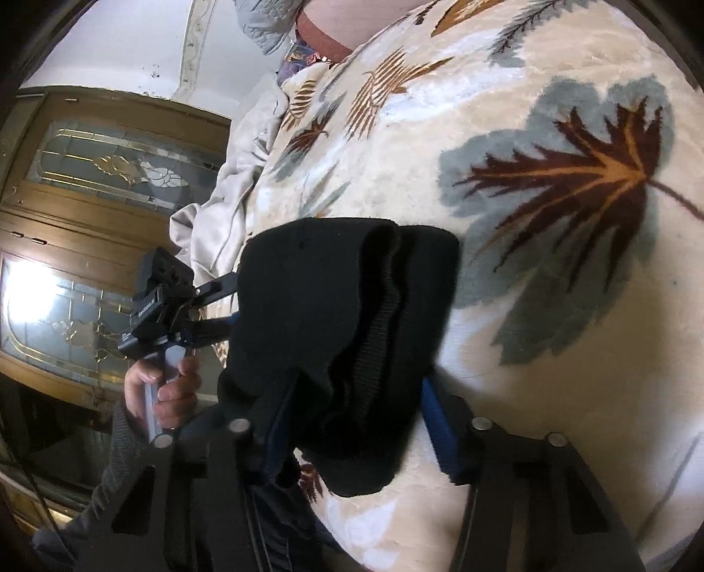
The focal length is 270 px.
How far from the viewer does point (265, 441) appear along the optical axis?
7.1 centimetres

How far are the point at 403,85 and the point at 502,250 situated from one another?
191mm

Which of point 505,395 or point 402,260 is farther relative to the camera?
point 402,260

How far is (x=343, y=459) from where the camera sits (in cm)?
10.9

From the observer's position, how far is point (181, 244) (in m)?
0.562

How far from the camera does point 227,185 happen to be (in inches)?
19.28

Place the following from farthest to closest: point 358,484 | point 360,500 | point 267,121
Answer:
point 267,121
point 360,500
point 358,484

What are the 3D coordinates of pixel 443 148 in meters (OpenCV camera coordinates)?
(0.050, -0.092, 0.136)

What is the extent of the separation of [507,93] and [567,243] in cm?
10.0

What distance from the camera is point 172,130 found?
35.35 inches

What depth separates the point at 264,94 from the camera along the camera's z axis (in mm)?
617

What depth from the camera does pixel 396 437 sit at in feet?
0.367

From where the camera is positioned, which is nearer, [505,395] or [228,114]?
[505,395]

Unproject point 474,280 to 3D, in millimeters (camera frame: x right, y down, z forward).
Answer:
(50, -10, 109)

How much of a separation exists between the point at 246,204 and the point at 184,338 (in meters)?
0.315

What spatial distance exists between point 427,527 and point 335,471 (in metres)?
0.053

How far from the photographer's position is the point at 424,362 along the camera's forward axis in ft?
0.369

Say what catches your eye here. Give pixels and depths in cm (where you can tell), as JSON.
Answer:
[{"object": "wooden glass-panelled door", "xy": [88, 220]}, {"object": "crumpled beige sheet", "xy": [238, 176], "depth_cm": 46.7}]
